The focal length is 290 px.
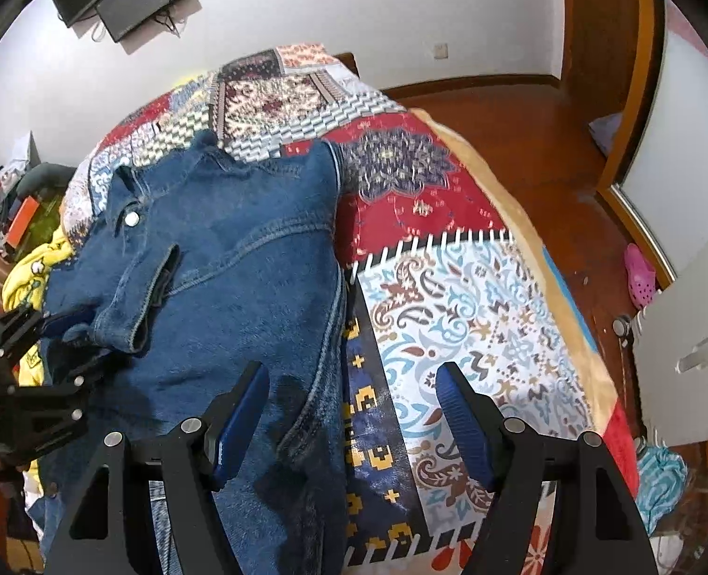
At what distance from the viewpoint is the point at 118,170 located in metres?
0.278

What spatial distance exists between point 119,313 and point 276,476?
15.7cm

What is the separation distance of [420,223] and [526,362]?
0.108m

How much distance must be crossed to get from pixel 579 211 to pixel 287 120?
94.3cm

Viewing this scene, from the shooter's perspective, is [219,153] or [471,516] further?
[219,153]

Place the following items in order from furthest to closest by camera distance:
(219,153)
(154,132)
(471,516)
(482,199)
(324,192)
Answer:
(154,132), (219,153), (482,199), (324,192), (471,516)

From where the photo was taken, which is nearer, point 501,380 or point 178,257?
point 501,380

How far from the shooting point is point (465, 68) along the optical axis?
1.181 metres

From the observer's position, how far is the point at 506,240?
18.3 centimetres

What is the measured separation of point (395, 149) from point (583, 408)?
24.7cm

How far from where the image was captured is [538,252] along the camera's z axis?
0.195 m

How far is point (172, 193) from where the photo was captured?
0.849 feet

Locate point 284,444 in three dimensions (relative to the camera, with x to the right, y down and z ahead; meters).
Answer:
(-0.030, 0.069, 0.111)

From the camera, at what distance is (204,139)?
285 millimetres

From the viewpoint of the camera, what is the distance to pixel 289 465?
0.106 meters

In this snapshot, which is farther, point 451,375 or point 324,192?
point 324,192

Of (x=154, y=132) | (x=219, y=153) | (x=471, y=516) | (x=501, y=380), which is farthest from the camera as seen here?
(x=154, y=132)

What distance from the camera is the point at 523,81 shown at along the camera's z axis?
1.228 m

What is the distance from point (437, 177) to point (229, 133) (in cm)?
34.5

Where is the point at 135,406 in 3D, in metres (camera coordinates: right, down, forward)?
(-0.138, 0.074, 0.133)

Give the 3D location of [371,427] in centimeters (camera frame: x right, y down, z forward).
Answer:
(0.9, 6.6, 12.5)

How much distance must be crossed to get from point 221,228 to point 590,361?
0.313 metres

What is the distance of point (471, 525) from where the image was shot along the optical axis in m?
0.091
